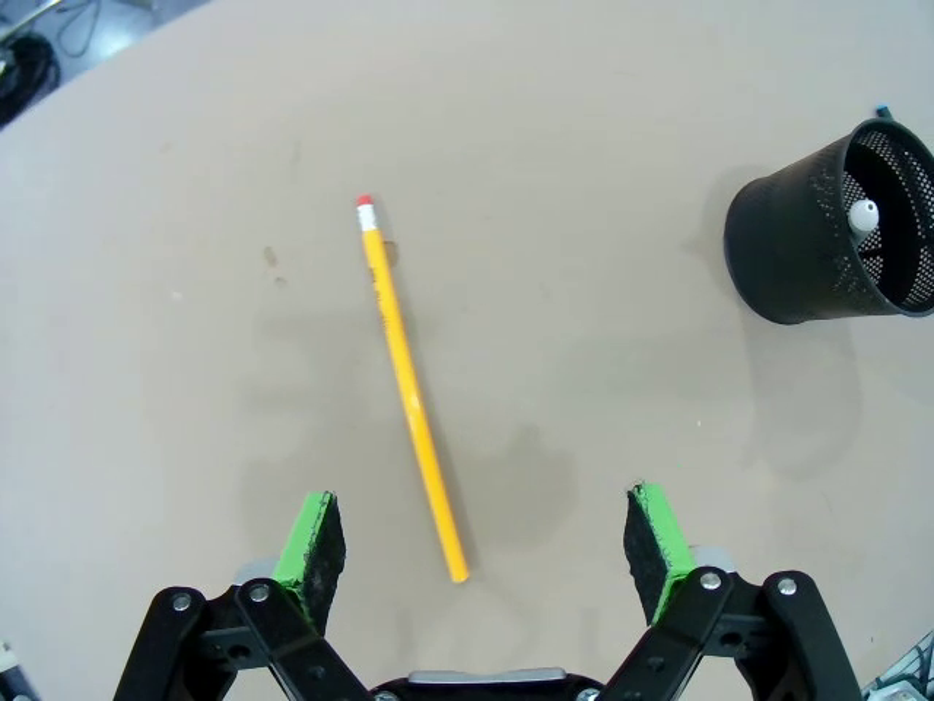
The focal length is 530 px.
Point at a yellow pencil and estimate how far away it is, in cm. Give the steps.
Pixel: (374, 249)
Endpoints: (360, 196), (459, 581)
Apparent span = √((459 - 360)² + (581 - 196)²) = 398 px
Real span ≈ 18.6 cm
Distance = focal length · real span / apparent span = 530 · 18.6 / 398 = 24.8 cm
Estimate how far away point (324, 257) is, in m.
0.239
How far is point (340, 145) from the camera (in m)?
0.239
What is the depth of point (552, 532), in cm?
24.4
